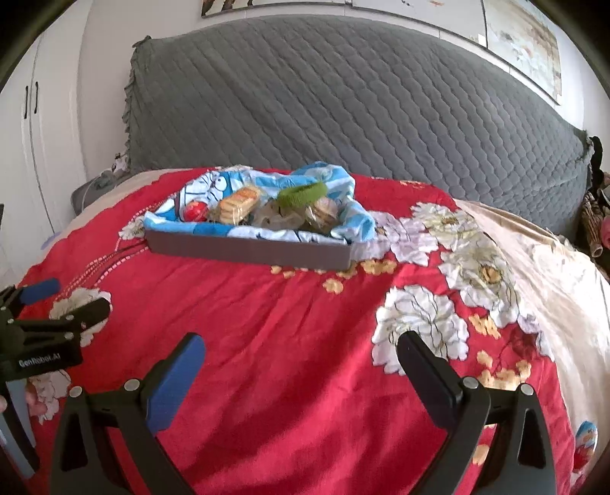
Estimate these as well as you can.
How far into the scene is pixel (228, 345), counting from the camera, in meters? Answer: 0.194 meters
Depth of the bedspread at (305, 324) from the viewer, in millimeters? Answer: 212 millimeters
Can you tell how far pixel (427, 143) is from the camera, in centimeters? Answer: 55.6 centimeters
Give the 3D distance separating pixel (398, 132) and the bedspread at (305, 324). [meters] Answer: 0.624 meters
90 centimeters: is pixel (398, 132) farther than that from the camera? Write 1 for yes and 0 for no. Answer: 0
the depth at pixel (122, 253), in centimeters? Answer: 29.1 centimeters
